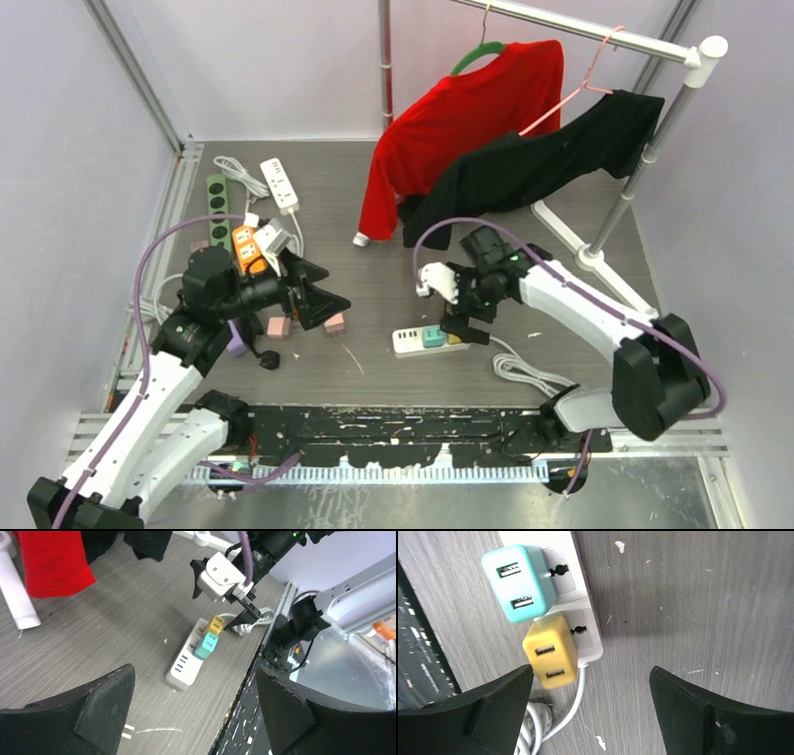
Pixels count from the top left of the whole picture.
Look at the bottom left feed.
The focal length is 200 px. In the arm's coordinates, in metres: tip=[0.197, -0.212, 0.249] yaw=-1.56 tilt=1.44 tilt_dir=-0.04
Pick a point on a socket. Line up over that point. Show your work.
Socket: at (186, 667)
Going straight down, the gripper lands at: (140, 724)
Gap right in the image ≈ 0.066 m
Gap up in the image ≈ 0.101 m
Image right, in the arm's axes = (cos(yaw), sin(yaw)) = (cos(-1.56), sin(-1.56)) = (0.011, -1.000)
Image up, in the arm's axes = (-sin(yaw), cos(yaw)) = (1.000, 0.011)
Move = gap right · image right + gap up · image up = 0.066 · (0.011, -1.000) + 0.101 · (1.000, 0.011) = (0.102, -0.065) m
Target = tip + move = (0.197, -0.212) + (0.102, -0.065) = (0.299, -0.277) m
Length of the move = √(0.102² + (-0.065)²) = 0.121 m
Lined up before the move (within 0.02 m)? 0.121 ≥ 0.02, so no
